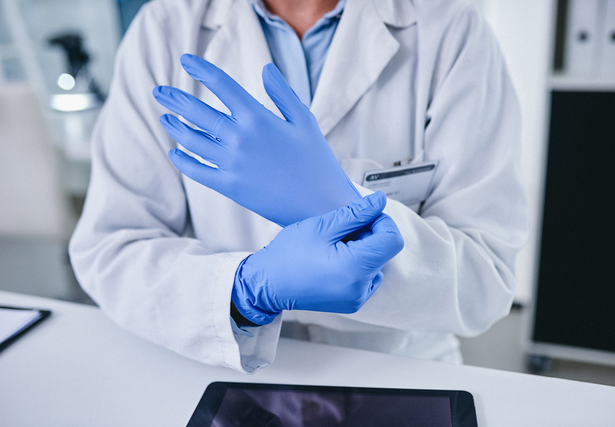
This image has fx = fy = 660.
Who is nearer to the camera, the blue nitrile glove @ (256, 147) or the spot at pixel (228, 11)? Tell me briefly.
The nearer one is the blue nitrile glove @ (256, 147).
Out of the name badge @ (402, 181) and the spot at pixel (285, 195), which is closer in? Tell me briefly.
The spot at pixel (285, 195) is closer to the camera.
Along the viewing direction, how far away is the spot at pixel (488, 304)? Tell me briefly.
Looks like 74.1 cm.
